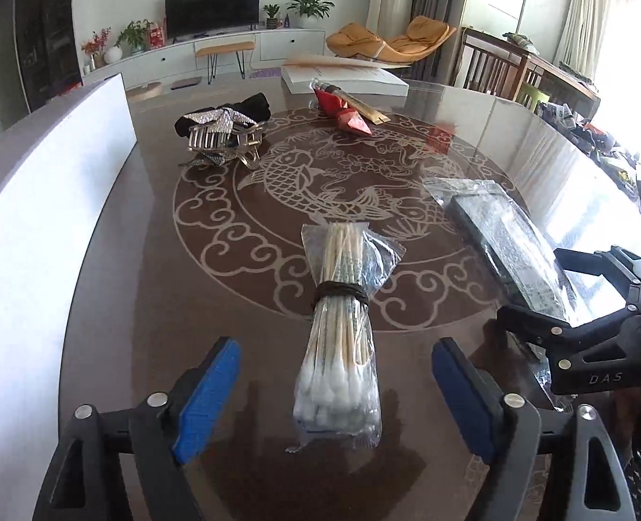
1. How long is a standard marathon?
About 42.2 kilometres
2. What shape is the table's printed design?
Round, like a medallion
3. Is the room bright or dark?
Bright
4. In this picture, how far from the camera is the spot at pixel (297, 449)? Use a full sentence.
The camera depth at the spot at pixel (297, 449) is 123 millimeters.
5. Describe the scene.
A bag of cotton swabs tied with a black band lies on a glossy brown table with an ornate pattern, between black gripper jaws with blue pads. Other items, including a bundle of forks and a clear plastic packet, are on the table too. Behind it are a tan lounge chair, a wooden stool, and a white cabinet with a TV and plants.
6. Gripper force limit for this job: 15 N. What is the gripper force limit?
15 N
